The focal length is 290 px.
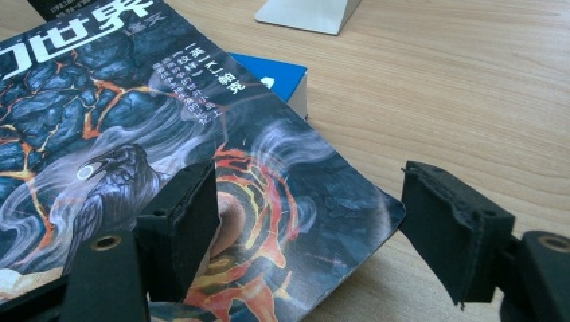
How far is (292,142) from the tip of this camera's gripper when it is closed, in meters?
0.02

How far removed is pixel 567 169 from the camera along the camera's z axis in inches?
5.96

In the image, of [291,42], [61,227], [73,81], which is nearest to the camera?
[61,227]

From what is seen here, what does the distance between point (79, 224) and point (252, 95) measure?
8.7cm

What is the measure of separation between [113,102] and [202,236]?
0.11 m

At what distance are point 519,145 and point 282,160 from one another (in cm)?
14.1

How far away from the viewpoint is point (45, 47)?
18.8 cm

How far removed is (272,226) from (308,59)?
165 mm

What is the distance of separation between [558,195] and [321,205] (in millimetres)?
130

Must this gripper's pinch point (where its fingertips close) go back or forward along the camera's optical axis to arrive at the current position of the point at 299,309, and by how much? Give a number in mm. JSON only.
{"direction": "back", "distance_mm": 27}

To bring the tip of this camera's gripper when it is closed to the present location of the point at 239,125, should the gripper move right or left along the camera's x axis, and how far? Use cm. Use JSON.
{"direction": "left", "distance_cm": 2.8}

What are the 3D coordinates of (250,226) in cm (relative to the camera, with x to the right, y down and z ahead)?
(-1.1, 2.2, 9.6)

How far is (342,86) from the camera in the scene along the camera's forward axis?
8.12 inches

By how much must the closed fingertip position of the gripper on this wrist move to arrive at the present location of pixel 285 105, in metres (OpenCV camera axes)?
(-0.008, -0.031, 0.019)

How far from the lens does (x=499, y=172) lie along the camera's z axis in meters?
0.16

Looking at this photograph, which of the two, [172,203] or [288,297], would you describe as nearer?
[172,203]

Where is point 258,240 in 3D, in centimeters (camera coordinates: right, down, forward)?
(-0.9, 2.7, 9.8)

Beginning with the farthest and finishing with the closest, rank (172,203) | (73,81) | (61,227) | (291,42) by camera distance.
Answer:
(291,42), (73,81), (61,227), (172,203)

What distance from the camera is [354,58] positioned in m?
0.22

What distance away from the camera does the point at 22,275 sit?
0.09 meters

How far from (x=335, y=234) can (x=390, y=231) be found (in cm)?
1.8

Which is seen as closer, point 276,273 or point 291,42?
point 276,273

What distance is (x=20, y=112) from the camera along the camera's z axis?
0.15 m

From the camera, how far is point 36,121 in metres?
0.15

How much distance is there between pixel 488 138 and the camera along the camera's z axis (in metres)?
0.17

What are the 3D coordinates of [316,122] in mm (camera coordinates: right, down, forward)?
(21, -25, 191)

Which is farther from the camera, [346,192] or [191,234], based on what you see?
[346,192]
